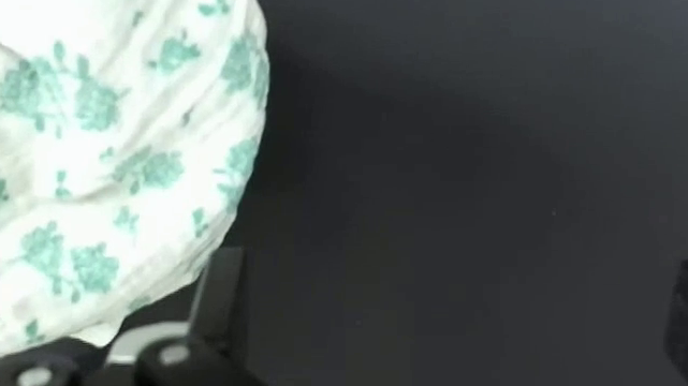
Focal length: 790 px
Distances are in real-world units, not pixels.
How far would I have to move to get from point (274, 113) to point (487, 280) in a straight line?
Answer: 13.0 cm.
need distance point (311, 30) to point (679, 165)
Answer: 17.5 cm.
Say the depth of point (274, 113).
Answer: 38.6 cm.
